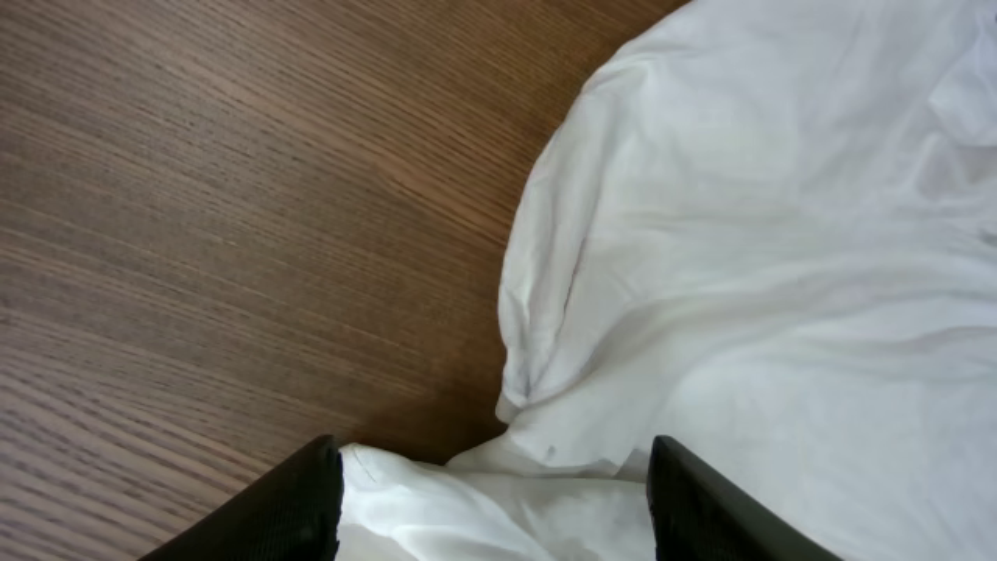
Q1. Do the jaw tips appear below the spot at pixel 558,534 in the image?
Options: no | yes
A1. no

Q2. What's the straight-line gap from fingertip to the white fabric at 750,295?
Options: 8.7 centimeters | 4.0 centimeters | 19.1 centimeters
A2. 19.1 centimeters

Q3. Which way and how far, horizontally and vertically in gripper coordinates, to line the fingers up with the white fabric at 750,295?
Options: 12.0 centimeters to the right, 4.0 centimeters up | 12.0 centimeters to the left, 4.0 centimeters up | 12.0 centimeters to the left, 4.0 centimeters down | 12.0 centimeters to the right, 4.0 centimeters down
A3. 12.0 centimeters to the right, 4.0 centimeters down

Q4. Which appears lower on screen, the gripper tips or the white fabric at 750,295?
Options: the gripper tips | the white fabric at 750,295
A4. the gripper tips

